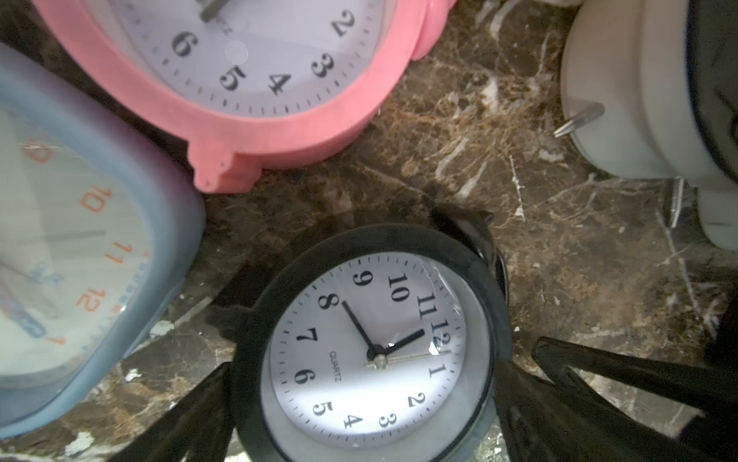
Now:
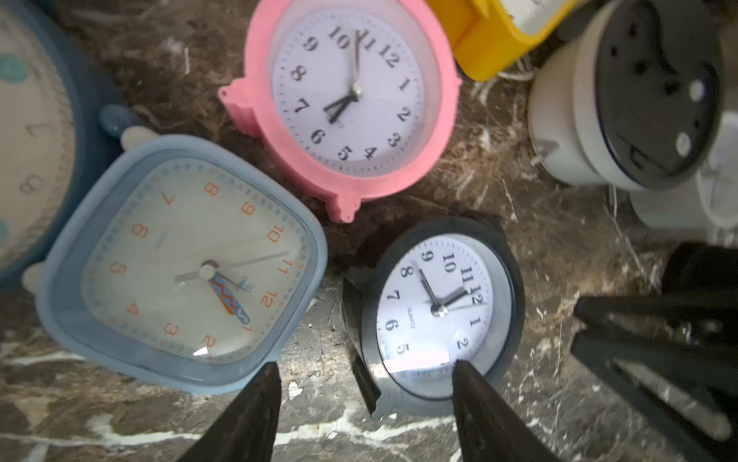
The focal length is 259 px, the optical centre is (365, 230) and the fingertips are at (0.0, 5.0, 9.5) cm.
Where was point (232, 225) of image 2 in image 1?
[12, 177]
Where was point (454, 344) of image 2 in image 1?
[403, 401]
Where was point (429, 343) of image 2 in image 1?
[364, 400]
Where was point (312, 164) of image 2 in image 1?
[146, 86]
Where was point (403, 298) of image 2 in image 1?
[323, 339]
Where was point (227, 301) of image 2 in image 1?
[2, 300]
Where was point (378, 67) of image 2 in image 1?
out of view
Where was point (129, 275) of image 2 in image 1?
out of view
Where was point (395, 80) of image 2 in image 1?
out of view
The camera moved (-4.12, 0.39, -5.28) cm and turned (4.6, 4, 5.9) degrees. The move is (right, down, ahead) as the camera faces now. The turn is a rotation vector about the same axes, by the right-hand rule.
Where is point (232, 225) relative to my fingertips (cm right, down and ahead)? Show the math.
Same point in image 1: (12, 177)
Lens distortion: small
With the camera's turn undone = (12, 177) rotated by (-4.6, -4, -5.9) degrees = (-45, 235)
Disparity in x = -45 - 232 = -277 px
Pixels from centre = -45 - 365 = -410 px
Depth = (focal length * move right - pixels from centre * move ahead) / disparity = (259 * (-4.12) - (-410) * (-5.28)) / (-277) = (-1067.08 - 2164.8) / (-277) = -3231.88 / (-277) = 11.7 cm
Right of the camera = (x - centre x) * depth / focal length = (232 - 365) * 11.7 / 259 = -6.0 cm
Down from the camera = (y - centre y) * depth / focal length = (225 - 230) * 11.7 / 259 = -0.2 cm
From the fingertips = (right, down, depth) - fingertips = (-6.0, -0.2, 11.7) - (0.0, 5.0, 9.5) = (-6.0, -5.2, 2.2) cm
Between the fingers? no
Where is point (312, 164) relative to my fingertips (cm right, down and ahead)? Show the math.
Same point in image 1: (146, 86)
Lens distortion: small
With the camera's turn undone = (146, 86) rotated by (-4.6, -4, -5.9) degrees = (109, 128)
Disparity in x = 109 - 312 = -203 px
Pixels from centre = 109 - 365 = -256 px
Depth = (focal length * move right - pixels from centre * move ahead) / disparity = (259 * (-4.12) - (-256) * (-5.28)) / (-203) = (-1067.08 - 1351.68) / (-203) = -2418.76 / (-203) = 11.9 cm
Right of the camera: about -2.4 cm
Down from the camera: about -2.8 cm
From the fingertips = (right, down, depth) - fingertips = (-2.4, -2.8, 11.9) - (0.0, 5.0, 9.5) = (-2.4, -7.8, 2.4) cm
Between the fingers? no
